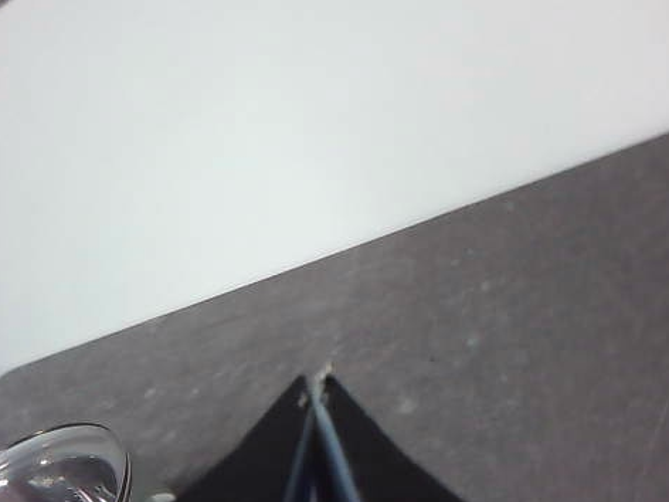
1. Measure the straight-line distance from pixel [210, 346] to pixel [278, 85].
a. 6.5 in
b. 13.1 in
b. 13.1 in
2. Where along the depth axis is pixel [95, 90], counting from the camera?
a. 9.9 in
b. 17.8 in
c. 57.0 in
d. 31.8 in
d. 31.8 in
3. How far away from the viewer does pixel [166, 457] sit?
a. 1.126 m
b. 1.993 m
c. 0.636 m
c. 0.636 m
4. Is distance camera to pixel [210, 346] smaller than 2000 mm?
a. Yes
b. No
a. Yes
